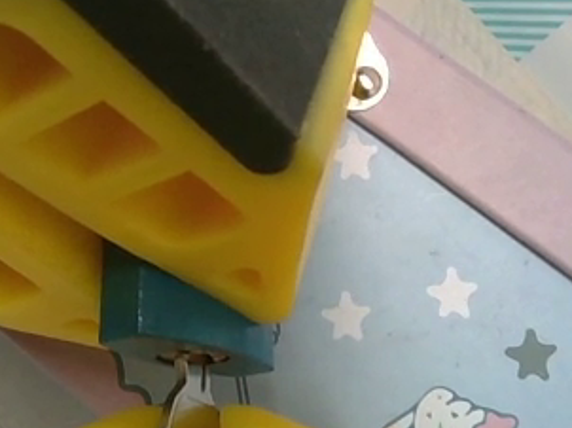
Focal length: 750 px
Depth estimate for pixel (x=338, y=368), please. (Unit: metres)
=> About 0.107 metres
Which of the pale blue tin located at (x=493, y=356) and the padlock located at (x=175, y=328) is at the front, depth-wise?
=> The padlock
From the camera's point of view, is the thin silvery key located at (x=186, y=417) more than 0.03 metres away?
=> Yes
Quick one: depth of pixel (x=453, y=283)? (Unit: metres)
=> About 0.108 metres
